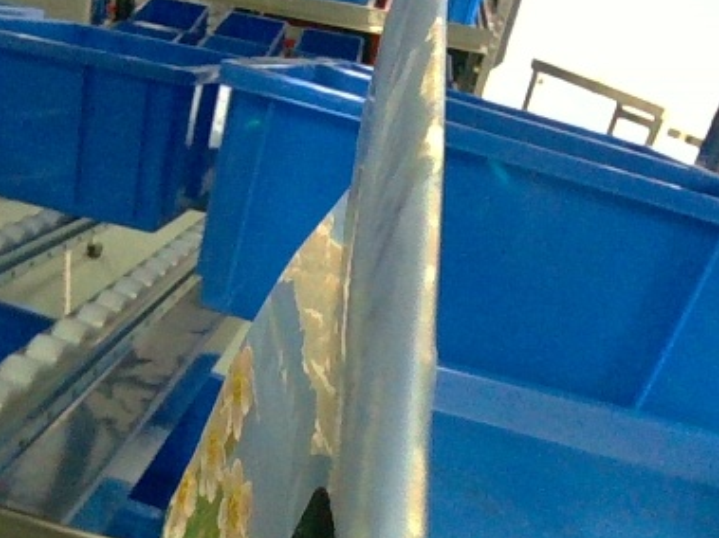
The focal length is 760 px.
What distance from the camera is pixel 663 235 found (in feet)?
1.565

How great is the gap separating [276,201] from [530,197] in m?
0.154

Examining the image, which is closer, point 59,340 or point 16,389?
point 16,389

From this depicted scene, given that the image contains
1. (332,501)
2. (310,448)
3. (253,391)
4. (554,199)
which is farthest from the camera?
(554,199)

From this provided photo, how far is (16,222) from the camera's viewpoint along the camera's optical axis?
0.703 m

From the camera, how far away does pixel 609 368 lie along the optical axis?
503 millimetres

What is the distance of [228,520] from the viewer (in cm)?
15.0

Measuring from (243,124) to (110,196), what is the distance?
32.6cm

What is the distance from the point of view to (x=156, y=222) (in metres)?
0.760

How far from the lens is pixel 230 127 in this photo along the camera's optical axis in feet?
1.590

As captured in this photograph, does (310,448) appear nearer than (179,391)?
Yes

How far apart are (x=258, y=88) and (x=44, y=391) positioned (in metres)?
0.220

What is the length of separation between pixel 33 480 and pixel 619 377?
0.361 meters

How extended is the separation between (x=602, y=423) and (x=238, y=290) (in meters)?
0.249

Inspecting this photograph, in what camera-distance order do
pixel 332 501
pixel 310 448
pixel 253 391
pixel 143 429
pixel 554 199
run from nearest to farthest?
pixel 332 501, pixel 310 448, pixel 253 391, pixel 143 429, pixel 554 199

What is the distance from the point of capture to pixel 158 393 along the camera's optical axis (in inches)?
15.94

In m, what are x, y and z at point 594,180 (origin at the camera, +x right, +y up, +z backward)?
(0.134, 0.050, -0.464)

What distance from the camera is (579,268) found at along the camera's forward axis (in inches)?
19.08

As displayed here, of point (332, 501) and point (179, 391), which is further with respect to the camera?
point (179, 391)

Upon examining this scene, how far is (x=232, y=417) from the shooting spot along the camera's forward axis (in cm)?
16.9

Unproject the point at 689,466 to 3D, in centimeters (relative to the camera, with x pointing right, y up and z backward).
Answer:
(20.6, -12.6, -49.4)

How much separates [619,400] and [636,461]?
40 mm

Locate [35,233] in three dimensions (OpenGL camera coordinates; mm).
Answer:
(-310, 34, -711)
